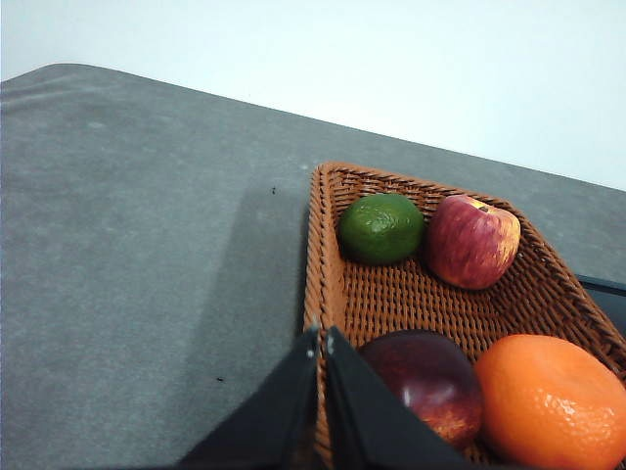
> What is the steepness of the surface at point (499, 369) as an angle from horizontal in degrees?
50°
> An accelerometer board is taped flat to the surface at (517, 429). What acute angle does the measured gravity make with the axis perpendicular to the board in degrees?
77°
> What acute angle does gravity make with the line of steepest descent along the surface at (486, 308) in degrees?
88°
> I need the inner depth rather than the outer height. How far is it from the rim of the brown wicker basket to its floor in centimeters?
5 centimeters
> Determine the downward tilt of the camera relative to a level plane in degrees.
31°
